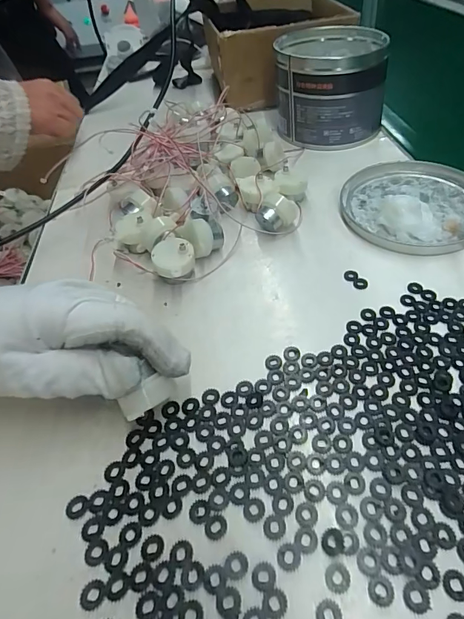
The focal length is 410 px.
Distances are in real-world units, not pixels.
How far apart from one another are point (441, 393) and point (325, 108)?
0.313 m

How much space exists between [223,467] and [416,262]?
0.670 feet

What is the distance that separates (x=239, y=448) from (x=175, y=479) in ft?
0.118

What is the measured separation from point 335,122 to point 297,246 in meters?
0.175

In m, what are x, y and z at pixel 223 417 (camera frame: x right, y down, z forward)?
(-0.003, 0.059, 0.256)

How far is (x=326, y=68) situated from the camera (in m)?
0.373

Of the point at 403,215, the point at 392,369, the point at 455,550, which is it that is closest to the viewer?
the point at 455,550

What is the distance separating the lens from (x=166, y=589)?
0.210 meters

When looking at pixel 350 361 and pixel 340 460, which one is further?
pixel 350 361

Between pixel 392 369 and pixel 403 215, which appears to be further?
pixel 403 215

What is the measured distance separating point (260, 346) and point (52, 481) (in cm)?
13.5

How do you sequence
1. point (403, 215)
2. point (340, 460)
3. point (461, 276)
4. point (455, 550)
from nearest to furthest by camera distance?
1. point (455, 550)
2. point (340, 460)
3. point (461, 276)
4. point (403, 215)

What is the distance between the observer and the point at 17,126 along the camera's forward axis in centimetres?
43.7

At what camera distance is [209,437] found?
0.250m

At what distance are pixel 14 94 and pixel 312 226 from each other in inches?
14.06

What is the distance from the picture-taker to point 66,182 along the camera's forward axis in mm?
463

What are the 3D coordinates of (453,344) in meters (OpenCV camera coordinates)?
(0.145, 0.021, 0.261)

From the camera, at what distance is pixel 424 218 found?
1.062ft

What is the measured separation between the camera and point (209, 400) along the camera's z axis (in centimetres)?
26.3

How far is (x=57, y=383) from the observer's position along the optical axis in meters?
0.234

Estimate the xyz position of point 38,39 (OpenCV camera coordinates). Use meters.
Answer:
(-0.608, -0.861, 1.228)

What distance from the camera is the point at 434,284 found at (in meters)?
0.292

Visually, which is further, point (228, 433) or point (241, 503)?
point (228, 433)
